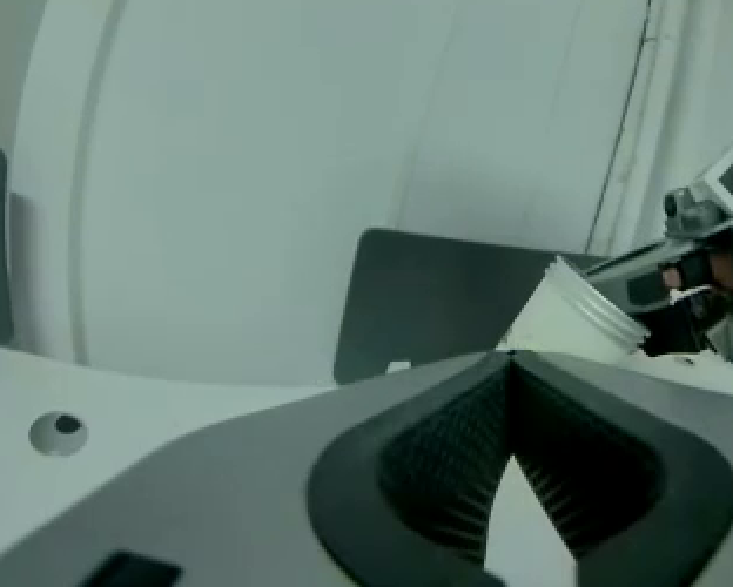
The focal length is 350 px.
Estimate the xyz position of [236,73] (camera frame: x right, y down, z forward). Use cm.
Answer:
(-19.8, -28.0, 44.6)

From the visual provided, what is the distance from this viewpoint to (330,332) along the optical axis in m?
0.649

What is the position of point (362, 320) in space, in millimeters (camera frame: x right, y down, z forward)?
(-5, 37, 525)

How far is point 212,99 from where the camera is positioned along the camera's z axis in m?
0.455

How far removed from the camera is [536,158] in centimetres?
61.7

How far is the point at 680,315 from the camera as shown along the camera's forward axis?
8.19 inches

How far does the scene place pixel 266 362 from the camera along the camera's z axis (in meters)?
0.642

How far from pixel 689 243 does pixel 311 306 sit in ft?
1.772

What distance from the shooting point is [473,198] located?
617mm

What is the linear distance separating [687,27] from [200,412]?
4.602ft

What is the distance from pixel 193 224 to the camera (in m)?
0.524

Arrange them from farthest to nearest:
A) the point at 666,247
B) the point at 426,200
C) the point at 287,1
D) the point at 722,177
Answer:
the point at 426,200 > the point at 287,1 > the point at 666,247 > the point at 722,177

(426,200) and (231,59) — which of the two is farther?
(426,200)

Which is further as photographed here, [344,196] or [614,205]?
[614,205]

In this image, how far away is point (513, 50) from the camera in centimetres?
50.8

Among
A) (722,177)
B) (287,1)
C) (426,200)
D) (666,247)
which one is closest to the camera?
(722,177)

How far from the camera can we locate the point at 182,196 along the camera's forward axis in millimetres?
503

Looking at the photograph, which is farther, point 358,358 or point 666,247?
point 358,358

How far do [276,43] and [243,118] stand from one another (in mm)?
114

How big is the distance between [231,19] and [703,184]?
57.5 centimetres

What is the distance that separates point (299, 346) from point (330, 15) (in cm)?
52.2

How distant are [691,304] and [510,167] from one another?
1.612 ft

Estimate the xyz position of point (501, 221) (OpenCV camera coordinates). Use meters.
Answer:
(0.259, -0.134, 0.657)
